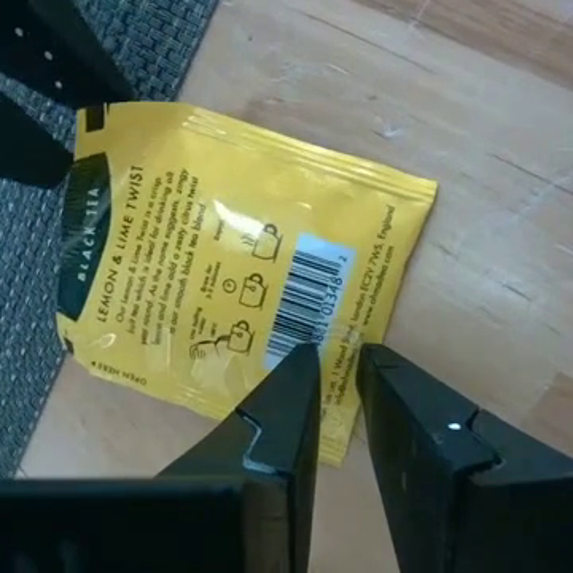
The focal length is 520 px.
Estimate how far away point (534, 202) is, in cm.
9.5
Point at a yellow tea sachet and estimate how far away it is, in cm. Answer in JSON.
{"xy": [220, 253], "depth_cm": 11.1}
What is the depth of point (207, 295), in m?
0.113
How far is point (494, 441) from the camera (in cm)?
6.6
